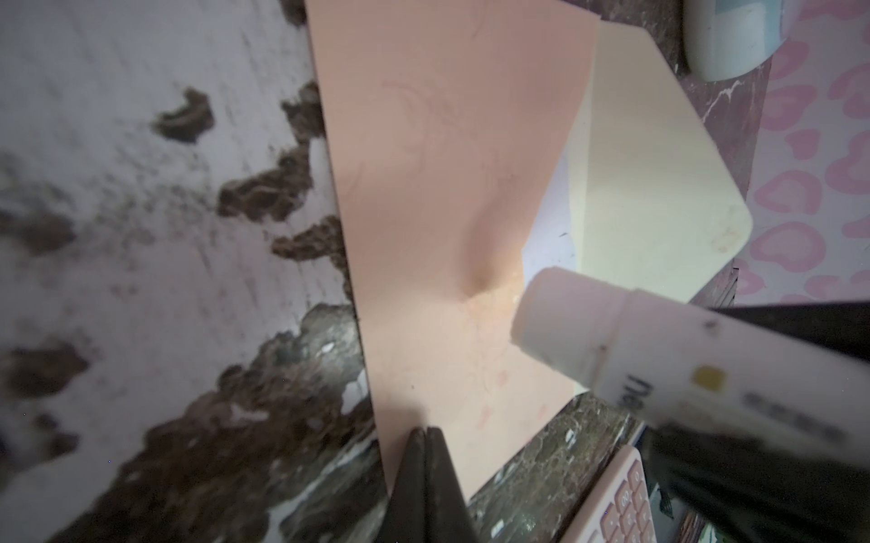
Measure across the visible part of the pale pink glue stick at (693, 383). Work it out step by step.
Actual size ≈ 2.1 cm
Endpoints: (682, 426), (714, 312)
Size in the image = √((714 − 682)² + (426 − 312)²) = 118 px
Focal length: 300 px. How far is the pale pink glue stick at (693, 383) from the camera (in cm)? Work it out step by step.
Depth = focal length × actual size / size in the image = 300 × 2.1 / 118 = 5.3 cm
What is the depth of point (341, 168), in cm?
6.8
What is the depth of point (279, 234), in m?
0.06
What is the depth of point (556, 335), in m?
0.07
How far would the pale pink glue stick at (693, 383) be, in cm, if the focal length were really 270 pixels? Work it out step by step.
Depth = focal length × actual size / size in the image = 270 × 2.1 / 118 = 4.8 cm
